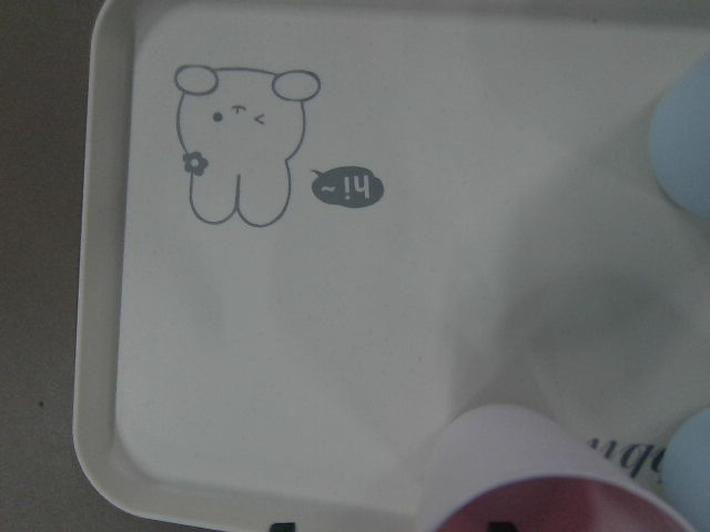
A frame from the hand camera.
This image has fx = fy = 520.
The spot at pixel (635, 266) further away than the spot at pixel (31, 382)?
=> no
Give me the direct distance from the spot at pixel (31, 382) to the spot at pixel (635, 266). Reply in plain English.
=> Measured point to point, the spot at pixel (31, 382) and the spot at pixel (635, 266) are 26 cm apart.
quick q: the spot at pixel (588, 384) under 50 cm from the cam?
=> yes
